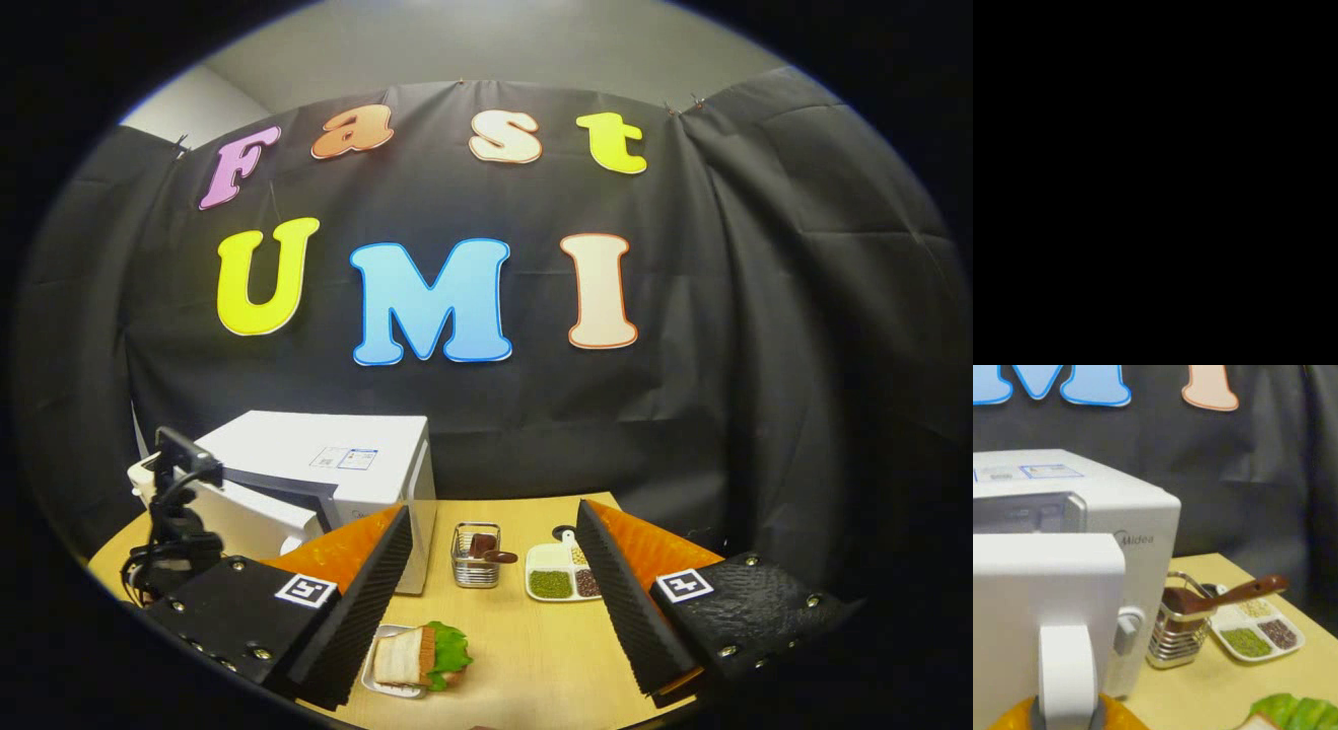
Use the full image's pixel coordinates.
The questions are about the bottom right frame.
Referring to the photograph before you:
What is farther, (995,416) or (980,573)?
(995,416)

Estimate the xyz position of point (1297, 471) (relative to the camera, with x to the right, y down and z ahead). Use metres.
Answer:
(0.456, -0.263, 0.888)

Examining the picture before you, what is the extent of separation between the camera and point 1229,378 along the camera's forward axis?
69.8 centimetres

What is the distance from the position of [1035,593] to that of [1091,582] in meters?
0.024

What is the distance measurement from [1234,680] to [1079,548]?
0.385 metres

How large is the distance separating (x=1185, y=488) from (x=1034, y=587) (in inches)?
25.16

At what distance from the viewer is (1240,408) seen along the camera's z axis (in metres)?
0.738

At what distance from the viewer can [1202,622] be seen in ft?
1.286

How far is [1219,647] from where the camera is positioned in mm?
481

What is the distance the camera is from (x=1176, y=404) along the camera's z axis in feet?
2.118

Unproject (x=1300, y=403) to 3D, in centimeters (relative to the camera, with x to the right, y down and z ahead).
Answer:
(48.9, -49.5, 81.3)

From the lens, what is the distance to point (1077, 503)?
0.201 m

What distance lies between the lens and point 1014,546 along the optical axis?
12.2 cm

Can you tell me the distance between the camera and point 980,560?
11.1 cm

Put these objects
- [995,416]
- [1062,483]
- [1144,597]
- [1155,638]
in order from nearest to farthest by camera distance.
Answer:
[1062,483]
[1144,597]
[1155,638]
[995,416]

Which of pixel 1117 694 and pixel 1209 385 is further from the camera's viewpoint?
pixel 1209 385

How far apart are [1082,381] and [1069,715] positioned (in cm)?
61.5

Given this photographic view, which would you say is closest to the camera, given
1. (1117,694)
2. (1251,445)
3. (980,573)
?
(980,573)

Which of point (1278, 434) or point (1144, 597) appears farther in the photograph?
point (1278, 434)

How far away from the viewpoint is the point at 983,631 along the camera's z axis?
12.2cm

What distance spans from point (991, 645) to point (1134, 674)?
0.746 feet

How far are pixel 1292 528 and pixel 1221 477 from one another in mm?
342

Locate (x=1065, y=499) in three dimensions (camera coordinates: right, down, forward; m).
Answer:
(-0.060, -0.038, 0.208)
